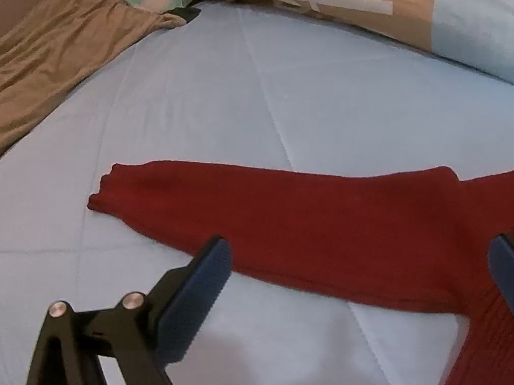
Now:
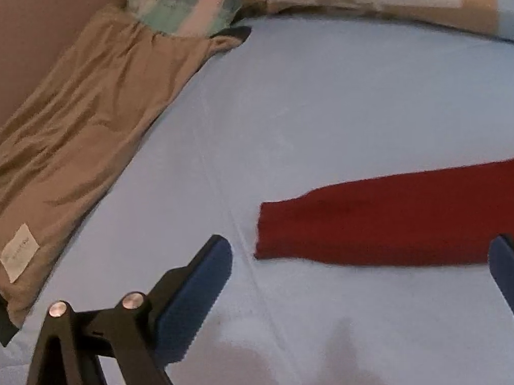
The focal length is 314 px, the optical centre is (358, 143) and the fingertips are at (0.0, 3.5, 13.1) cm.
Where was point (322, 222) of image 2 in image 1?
[145, 193]
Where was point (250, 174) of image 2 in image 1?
[128, 140]
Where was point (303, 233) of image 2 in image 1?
[128, 198]
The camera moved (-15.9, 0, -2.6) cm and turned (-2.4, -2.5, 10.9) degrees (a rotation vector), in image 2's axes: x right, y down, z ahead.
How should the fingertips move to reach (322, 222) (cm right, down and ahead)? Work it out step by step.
Same point in image 1: (145, 193)
Lens distortion: too large to triangulate
Estimated depth: about 30.3 cm
Right of the camera: about -3.5 cm
Down from the camera: about 7.8 cm
From the fingertips = (right, down, depth) - fingertips = (-3.5, 7.8, 30.3) - (0.0, 3.5, 13.1) = (-3.5, 4.3, 17.2) cm
Would closing now pinch that exact spot? no
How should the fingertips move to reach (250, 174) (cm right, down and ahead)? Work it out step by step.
Same point in image 1: (128, 140)
Lens distortion: too large to triangulate
Estimated depth: about 36.2 cm
Right of the camera: about -13.1 cm
Down from the camera: about 3.7 cm
From the fingertips = (right, down, depth) - fingertips = (-13.1, 3.7, 36.2) - (0.0, 3.5, 13.1) = (-13.1, 0.2, 23.1) cm
Would closing now pinch that exact spot? no
